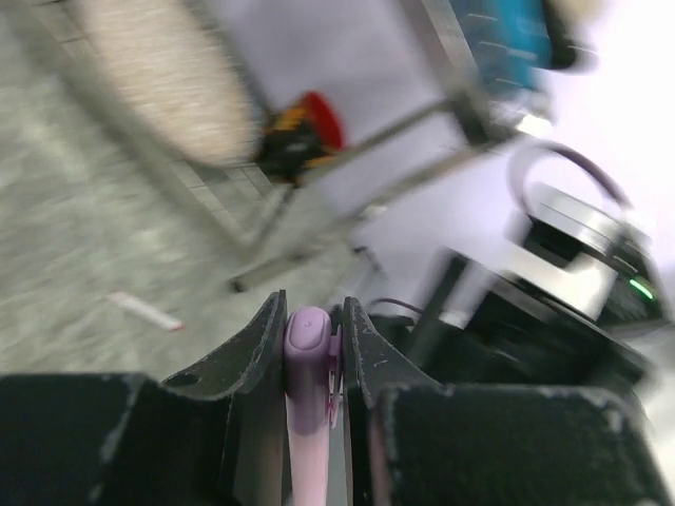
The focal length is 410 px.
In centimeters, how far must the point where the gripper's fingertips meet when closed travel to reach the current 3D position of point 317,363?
6.4

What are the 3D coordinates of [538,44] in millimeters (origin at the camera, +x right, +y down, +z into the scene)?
(164, -171, 331)

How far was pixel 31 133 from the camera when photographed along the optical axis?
1.318 feet

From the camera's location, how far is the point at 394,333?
0.553 m

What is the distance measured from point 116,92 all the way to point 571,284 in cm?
44.0

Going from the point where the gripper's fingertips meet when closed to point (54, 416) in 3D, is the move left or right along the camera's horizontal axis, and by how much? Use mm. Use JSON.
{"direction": "left", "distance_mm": 16}

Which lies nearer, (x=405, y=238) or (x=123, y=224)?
(x=123, y=224)

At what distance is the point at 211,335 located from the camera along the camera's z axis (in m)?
0.503

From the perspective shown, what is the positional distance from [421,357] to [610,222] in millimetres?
128

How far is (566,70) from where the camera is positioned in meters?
0.347

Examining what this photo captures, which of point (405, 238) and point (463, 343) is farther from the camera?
point (405, 238)

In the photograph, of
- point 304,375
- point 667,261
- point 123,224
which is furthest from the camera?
point 667,261

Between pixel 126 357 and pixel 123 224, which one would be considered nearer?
pixel 126 357

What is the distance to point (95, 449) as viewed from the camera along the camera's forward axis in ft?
0.099

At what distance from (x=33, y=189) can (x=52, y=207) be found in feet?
0.072

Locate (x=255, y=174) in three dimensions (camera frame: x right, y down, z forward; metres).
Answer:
(-0.121, -0.123, 0.623)

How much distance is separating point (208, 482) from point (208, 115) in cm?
58.0

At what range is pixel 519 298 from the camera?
255mm

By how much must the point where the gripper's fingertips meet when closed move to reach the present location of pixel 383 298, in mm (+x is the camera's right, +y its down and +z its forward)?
(108, 76, 747)

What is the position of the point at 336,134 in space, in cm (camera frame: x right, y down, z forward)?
(0.1, -18.9, 64.4)

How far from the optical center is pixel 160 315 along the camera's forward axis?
45.5cm

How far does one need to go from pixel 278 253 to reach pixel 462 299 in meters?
0.434

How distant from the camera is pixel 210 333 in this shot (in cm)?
50.4

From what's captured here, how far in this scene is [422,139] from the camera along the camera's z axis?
28.83 inches

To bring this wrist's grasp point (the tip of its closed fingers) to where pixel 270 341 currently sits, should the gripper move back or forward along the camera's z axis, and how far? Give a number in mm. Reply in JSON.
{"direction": "back", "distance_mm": 53}

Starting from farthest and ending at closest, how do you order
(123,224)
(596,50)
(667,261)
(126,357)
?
(667,261)
(596,50)
(123,224)
(126,357)

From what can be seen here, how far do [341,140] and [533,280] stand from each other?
1.470 feet
